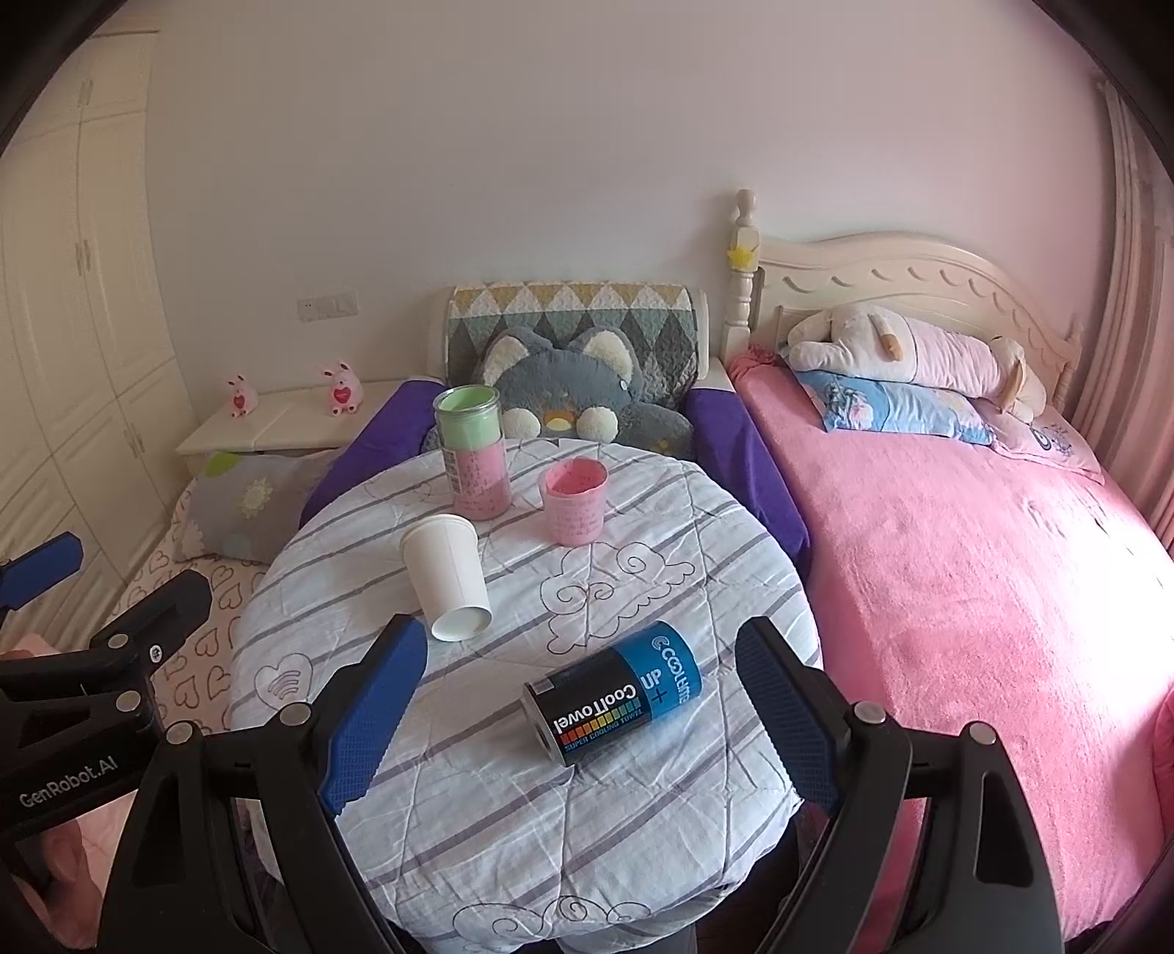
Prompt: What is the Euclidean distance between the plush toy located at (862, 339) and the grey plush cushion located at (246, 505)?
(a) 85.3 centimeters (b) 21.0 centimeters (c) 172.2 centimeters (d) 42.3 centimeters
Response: c

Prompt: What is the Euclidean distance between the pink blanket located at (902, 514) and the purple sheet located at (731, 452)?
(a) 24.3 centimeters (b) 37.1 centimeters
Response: b

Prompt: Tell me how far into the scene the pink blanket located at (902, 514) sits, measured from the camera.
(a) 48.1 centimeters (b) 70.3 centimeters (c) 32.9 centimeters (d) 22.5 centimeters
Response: b

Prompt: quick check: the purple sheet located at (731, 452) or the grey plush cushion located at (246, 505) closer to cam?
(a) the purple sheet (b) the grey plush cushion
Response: a

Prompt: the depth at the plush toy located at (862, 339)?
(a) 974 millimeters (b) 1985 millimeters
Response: a

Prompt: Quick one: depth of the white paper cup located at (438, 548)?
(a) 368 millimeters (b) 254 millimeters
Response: a

